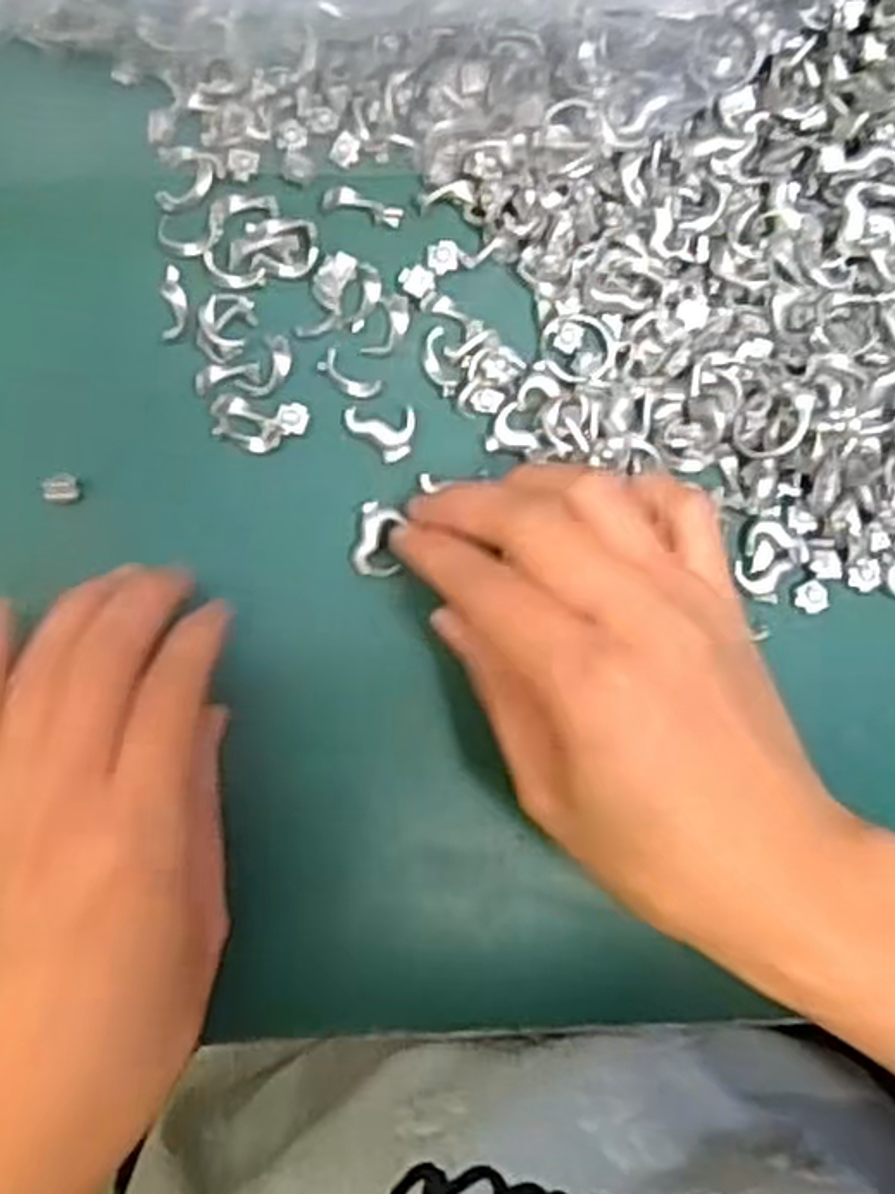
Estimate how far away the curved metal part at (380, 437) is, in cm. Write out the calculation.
Opposite edges: (343, 423), (416, 423)
Physical size ≈ 2.1 cm
Size in the image = 416 − 343 = 73 px
Focal length ≈ 1150 px
Distance = focal length × physical size ÷ size in the image = 1150 × 2.1 ÷ 73 = 33.1 cm
